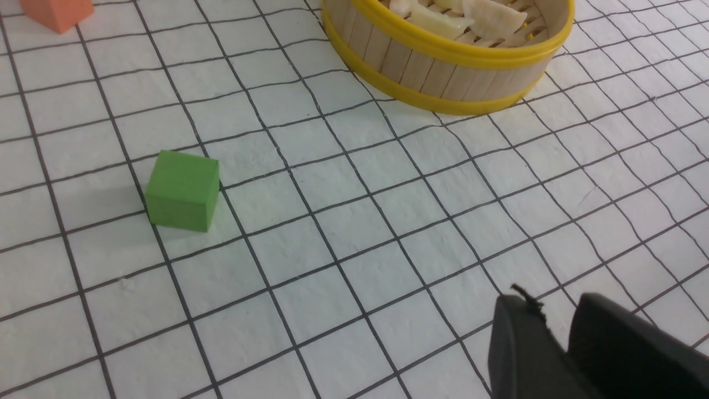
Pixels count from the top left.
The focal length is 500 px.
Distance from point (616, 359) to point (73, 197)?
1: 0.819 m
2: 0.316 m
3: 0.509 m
2
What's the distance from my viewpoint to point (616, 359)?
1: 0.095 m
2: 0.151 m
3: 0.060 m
1
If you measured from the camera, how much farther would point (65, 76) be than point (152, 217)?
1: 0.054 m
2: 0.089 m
1
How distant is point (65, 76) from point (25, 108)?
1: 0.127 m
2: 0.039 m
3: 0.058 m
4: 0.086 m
2
